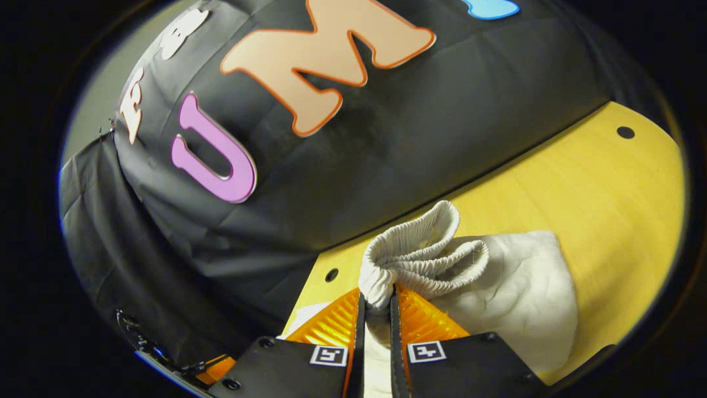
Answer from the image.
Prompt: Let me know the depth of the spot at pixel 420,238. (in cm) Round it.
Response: 17

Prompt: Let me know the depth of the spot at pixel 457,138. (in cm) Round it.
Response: 38

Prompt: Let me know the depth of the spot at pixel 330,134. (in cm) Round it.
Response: 41

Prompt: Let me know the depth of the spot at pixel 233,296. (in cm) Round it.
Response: 68

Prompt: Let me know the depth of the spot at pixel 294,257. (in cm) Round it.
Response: 64

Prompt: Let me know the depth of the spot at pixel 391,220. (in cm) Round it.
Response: 57

